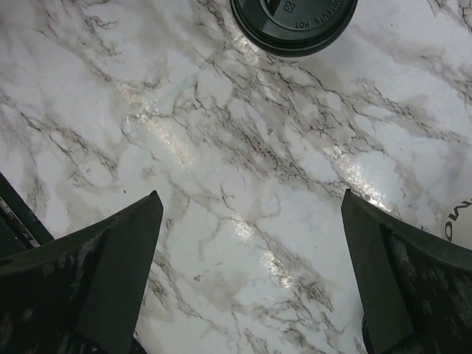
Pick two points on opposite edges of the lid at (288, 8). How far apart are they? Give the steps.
Physical span ≈ 8.3 cm
Endpoints: (232, 8), (354, 8)
Span in the image = 354 − 232 = 122 px
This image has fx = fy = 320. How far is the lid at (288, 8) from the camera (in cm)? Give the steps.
Distance = focal length × physical span ÷ span in the image = 320 × 8.3 ÷ 122 = 21.8 cm
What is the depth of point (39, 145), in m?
0.361
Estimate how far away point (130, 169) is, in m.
0.355
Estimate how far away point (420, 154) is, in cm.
32.8
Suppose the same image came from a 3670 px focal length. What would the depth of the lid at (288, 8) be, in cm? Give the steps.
Distance = focal length × physical span ÷ span in the image = 3670 × 8.3 ÷ 122 = 249.7 cm
